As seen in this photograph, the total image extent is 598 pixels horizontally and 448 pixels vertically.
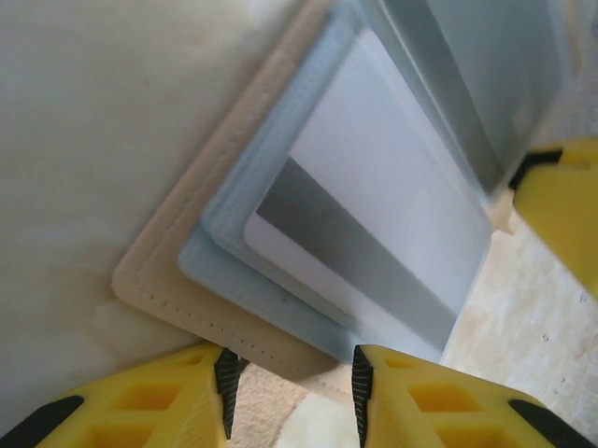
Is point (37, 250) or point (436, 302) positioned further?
point (436, 302)

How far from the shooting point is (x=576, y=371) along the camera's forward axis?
0.944 feet

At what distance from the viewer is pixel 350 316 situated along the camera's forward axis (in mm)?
107

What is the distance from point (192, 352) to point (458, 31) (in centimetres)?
11.7

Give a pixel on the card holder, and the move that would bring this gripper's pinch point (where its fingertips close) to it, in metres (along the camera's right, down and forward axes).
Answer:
(154, 275), offset (-0.030, -0.024, -0.016)

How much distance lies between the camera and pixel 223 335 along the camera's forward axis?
90 millimetres

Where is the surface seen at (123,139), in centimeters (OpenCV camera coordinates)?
(-3.1, -1.6, 6.8)

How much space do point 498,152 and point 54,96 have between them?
14.2 cm

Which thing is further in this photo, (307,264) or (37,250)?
(307,264)

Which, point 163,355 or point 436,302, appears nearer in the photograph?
point 163,355

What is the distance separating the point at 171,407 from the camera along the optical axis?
6.0cm

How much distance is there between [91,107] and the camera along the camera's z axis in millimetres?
64

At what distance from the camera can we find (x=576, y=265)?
102mm

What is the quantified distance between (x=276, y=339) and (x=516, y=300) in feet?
0.49

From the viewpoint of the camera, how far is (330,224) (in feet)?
0.31

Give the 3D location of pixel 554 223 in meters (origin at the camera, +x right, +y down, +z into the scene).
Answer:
(0.078, -0.001, 0.108)

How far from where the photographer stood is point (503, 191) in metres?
0.15

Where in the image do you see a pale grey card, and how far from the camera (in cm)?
(374, 233), 10.4 cm

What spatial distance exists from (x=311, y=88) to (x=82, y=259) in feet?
0.20
